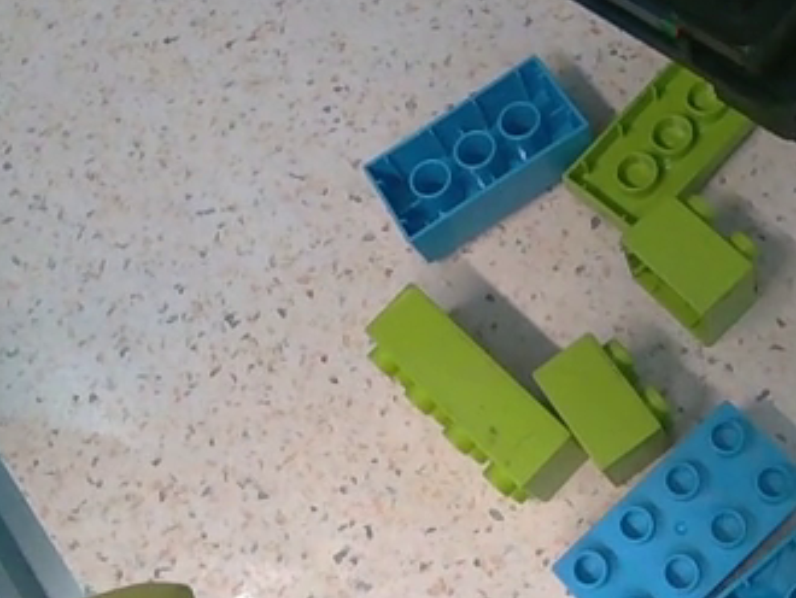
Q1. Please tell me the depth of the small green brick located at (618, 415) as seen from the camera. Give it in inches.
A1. approximately 9.4 in

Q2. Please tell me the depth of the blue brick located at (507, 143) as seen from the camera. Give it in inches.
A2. approximately 11.5 in

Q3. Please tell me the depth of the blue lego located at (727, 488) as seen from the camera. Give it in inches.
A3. approximately 9.4 in

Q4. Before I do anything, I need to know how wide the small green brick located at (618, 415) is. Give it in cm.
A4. approximately 2.1 cm

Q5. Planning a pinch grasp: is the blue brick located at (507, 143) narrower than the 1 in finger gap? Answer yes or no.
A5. no

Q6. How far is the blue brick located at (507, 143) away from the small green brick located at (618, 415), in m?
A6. approximately 0.097 m

